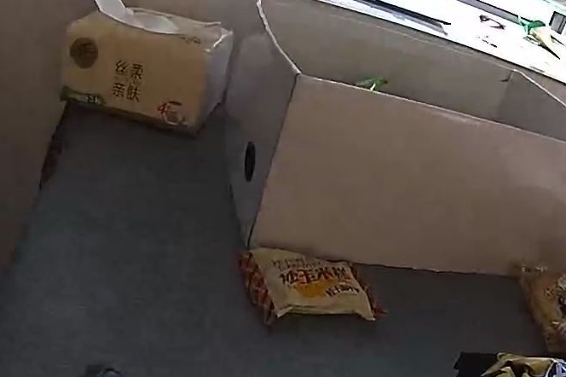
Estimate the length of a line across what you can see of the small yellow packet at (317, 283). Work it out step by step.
Actual span ≈ 6.8 cm
Edge pixels: (246, 287), (361, 282)
Span in the image = √((361 - 246)² + (287 - 282)²) = 115 px
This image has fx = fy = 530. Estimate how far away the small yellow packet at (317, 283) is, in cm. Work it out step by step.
Distance = focal length × actual span / span in the image = 530 × 6.8 / 115 = 31.3 cm
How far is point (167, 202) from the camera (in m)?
0.344
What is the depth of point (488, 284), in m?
0.388
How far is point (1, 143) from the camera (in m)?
0.516
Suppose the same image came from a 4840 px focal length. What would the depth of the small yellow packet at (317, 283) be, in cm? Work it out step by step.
Distance = focal length × actual span / span in the image = 4840 × 6.8 / 115 = 286.2 cm
